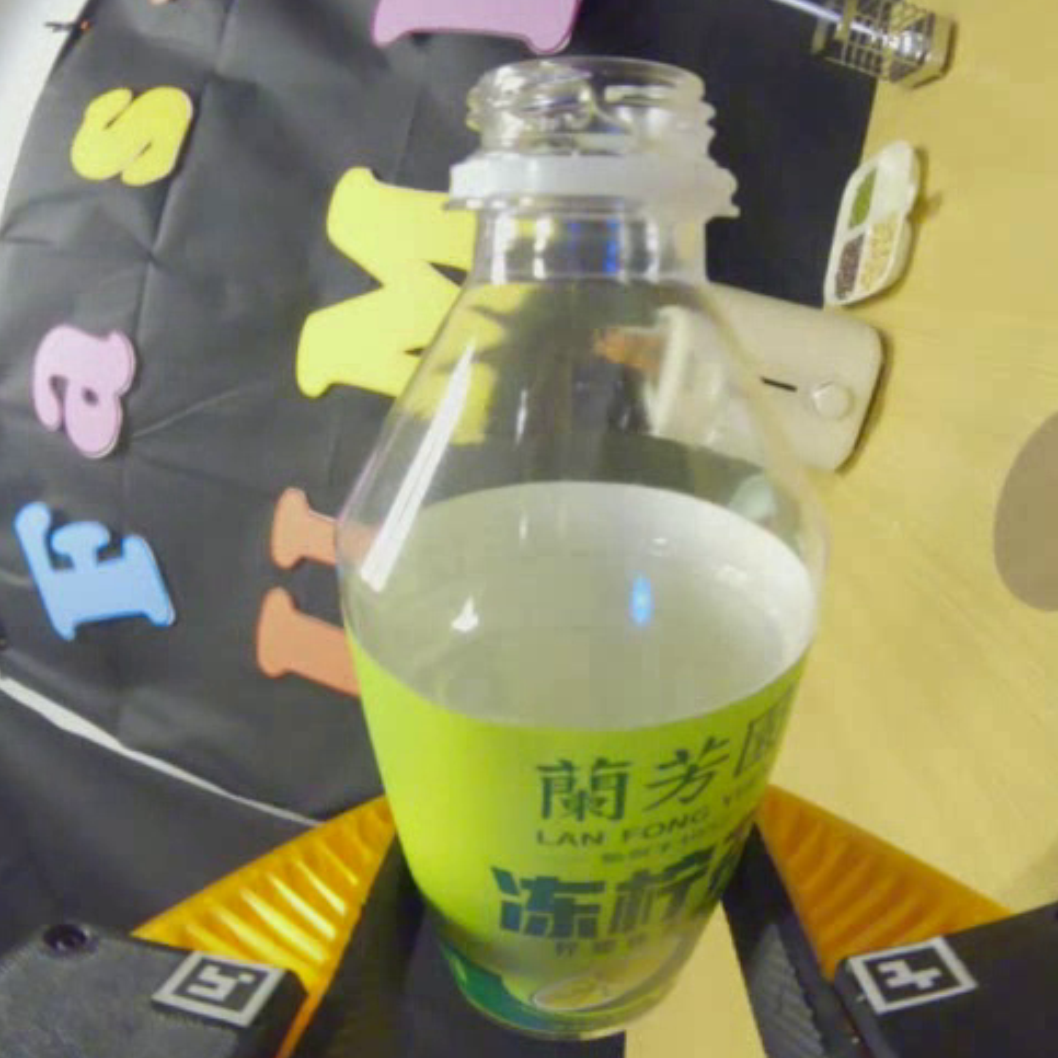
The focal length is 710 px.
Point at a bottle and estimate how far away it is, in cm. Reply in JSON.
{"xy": [579, 522], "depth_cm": 7.2}
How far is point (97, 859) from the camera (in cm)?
71.2
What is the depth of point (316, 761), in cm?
99.3
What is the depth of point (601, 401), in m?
0.076
